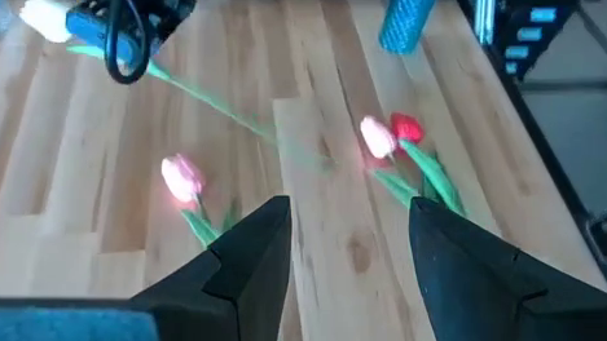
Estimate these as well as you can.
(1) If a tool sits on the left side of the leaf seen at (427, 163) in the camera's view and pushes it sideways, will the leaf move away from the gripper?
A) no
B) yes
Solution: B
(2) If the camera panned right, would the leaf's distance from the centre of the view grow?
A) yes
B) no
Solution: B
